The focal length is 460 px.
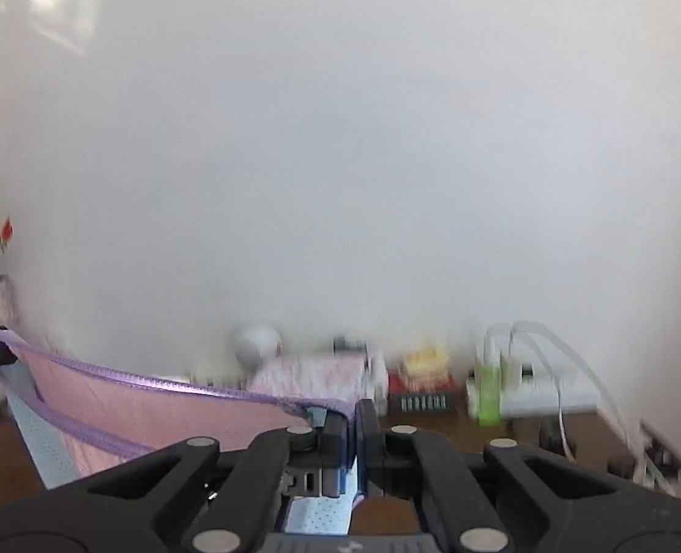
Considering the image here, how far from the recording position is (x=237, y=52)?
0.73 m

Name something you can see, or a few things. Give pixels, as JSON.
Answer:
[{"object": "pink garment", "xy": [157, 410]}]

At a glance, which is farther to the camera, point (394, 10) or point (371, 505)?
point (394, 10)

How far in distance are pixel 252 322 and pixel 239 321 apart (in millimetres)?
25

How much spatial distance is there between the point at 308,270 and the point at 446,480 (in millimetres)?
714

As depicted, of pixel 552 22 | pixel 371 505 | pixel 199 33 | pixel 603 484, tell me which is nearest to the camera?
pixel 603 484

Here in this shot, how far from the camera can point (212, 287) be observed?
0.81 m

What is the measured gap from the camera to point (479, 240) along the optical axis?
72.7 cm

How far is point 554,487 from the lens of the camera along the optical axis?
0.07 metres

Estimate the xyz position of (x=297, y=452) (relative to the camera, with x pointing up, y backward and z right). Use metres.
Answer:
(-0.039, -0.097, -0.010)

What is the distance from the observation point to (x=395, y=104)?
0.71 metres

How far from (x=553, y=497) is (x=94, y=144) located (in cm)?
96.5

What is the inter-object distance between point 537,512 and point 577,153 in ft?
2.49

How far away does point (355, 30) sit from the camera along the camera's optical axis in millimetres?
699

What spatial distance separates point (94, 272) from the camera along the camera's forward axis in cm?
84.7

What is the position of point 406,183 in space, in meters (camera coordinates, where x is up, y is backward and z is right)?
(0.153, -0.731, 0.107)

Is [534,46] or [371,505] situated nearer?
[371,505]

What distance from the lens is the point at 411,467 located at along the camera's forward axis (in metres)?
0.09
